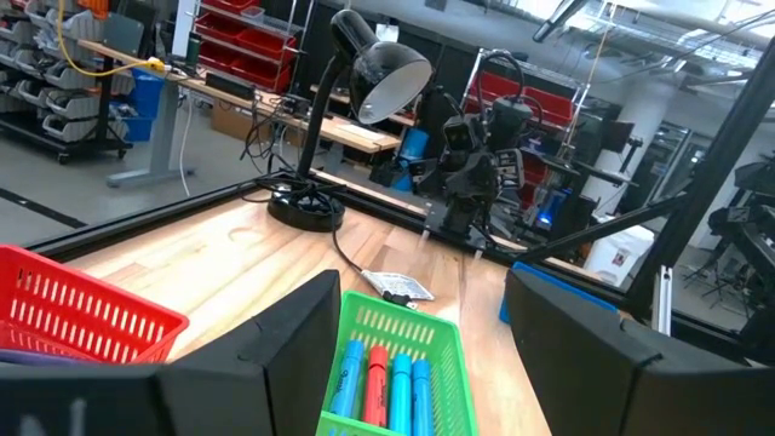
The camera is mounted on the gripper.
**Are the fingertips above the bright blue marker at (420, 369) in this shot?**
Yes.

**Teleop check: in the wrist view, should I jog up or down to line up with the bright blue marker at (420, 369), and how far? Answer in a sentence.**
Looking through the wrist camera, the vertical separation between the gripper's forward line and the bright blue marker at (420, 369) is 19.4 centimetres down.

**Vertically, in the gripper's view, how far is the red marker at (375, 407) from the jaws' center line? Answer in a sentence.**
The up/down move of the end effector in its own frame that lines it up with the red marker at (375, 407) is 18.1 centimetres down.

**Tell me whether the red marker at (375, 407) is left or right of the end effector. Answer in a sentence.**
To line up with the red marker at (375, 407), the gripper must shift left.

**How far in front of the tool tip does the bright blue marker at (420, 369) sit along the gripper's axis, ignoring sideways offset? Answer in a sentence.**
The approach depth from the fingertips to the bright blue marker at (420, 369) is about 19.3 centimetres.

